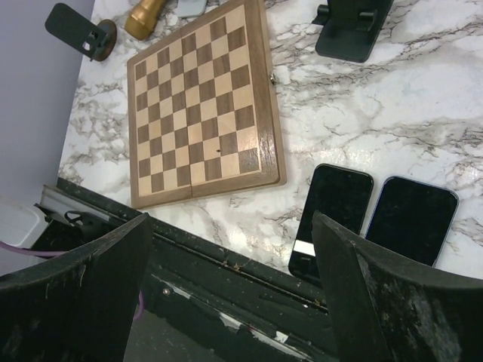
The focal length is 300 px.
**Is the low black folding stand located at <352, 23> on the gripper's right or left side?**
Right

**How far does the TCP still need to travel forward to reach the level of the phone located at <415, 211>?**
9.2cm

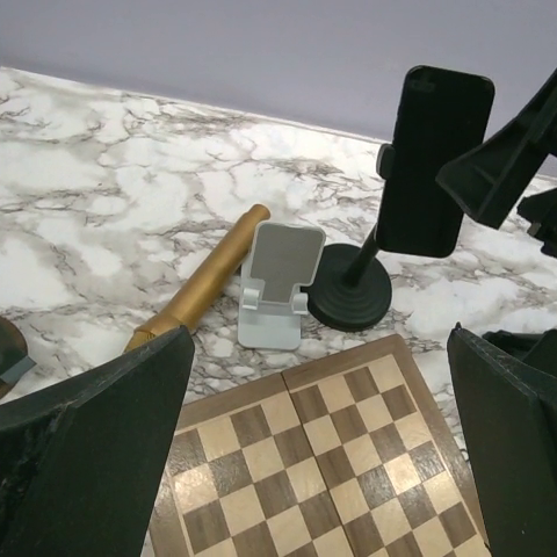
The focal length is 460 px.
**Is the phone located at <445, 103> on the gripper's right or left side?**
Right

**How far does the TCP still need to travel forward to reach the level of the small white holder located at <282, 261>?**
21.2cm

